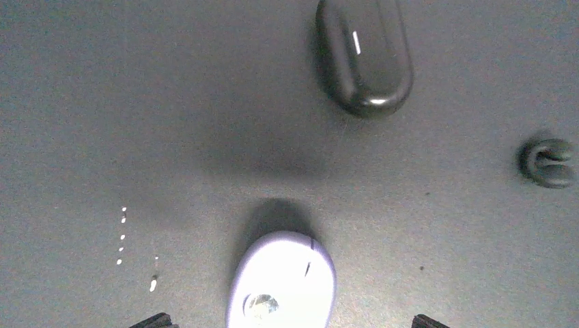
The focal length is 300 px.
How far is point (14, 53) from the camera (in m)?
0.141
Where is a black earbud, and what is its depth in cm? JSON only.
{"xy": [545, 153], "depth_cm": 15.3}
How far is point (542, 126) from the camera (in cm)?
16.0
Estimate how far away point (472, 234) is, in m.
0.159
